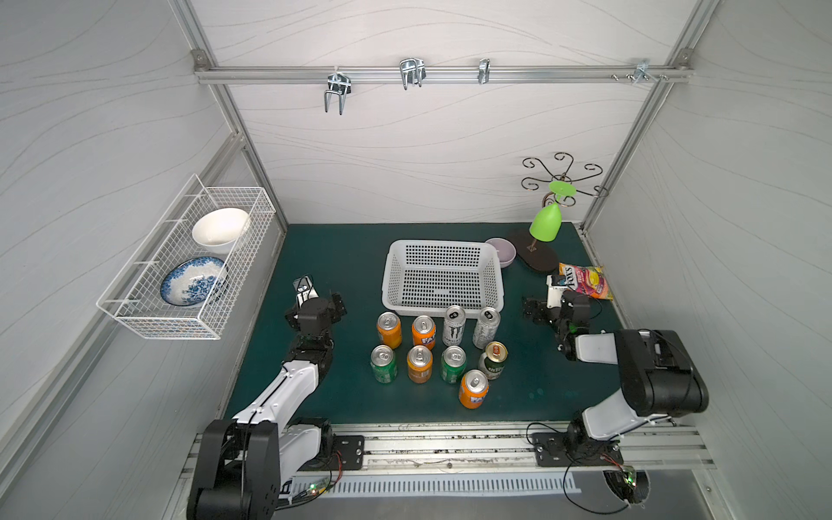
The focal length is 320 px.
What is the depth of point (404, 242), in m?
1.057
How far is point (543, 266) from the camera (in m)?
1.115
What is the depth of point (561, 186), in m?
0.909
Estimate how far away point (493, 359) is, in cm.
79.9
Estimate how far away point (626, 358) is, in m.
0.508
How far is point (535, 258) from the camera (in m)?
1.142
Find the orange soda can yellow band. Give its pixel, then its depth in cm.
(390, 328), 84.5 cm
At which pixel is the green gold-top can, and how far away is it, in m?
(491, 361), 0.788 m
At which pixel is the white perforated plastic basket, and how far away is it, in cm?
(417, 271), 110.2 cm
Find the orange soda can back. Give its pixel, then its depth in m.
(420, 357), 0.788 m
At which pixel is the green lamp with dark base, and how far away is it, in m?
(541, 255), 1.140 m
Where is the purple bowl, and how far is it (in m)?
(506, 250), 1.121 m
